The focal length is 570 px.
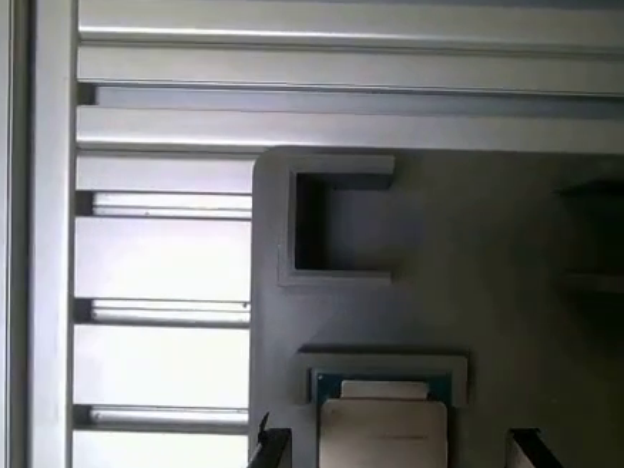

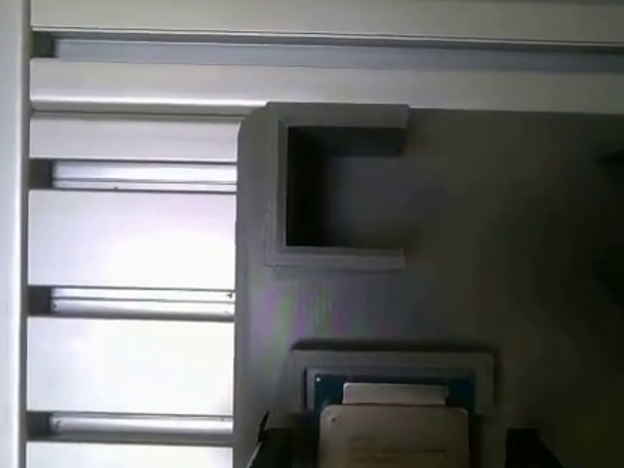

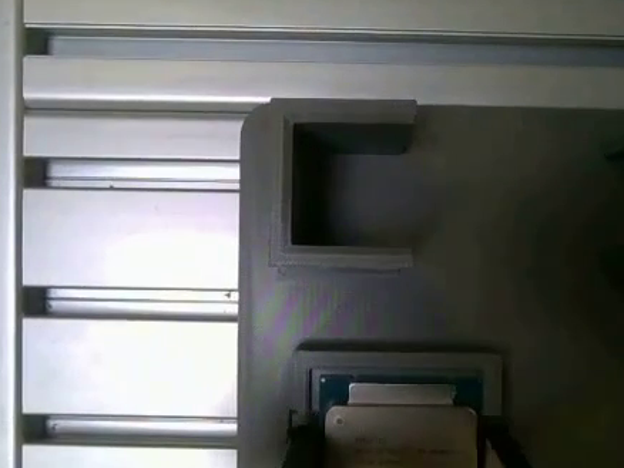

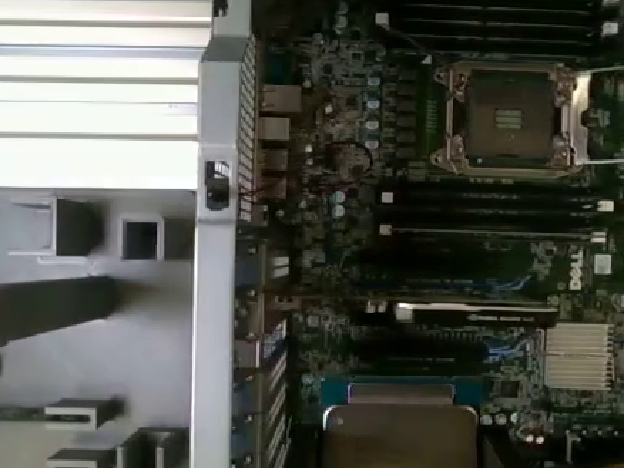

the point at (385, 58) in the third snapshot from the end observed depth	177 millimeters.
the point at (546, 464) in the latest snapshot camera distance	359 millimeters.
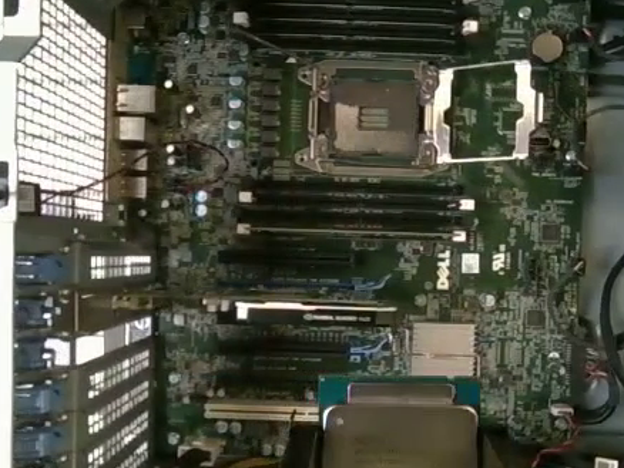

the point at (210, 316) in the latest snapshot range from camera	385 millimeters.
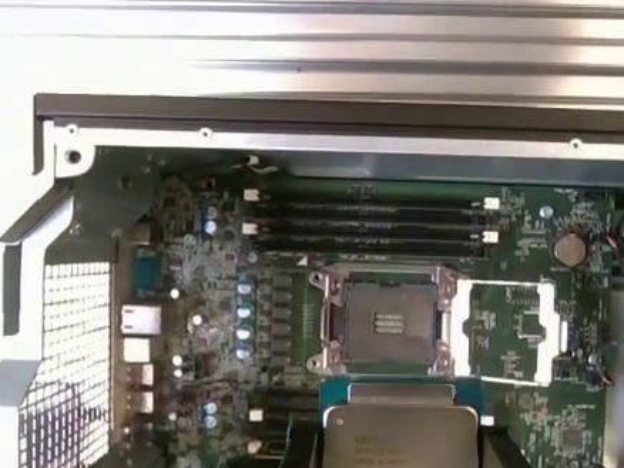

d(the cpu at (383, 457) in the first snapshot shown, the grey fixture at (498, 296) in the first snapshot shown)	69 millimeters.
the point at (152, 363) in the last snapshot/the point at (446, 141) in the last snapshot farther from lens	The point at (152, 363) in the last snapshot.
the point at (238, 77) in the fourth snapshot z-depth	235 millimeters.
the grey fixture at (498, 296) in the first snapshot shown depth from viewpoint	195 millimeters.
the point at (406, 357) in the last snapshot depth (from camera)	354 millimeters.
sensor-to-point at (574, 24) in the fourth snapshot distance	372 millimeters.
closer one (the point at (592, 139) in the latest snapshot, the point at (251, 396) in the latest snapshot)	The point at (592, 139) in the latest snapshot.
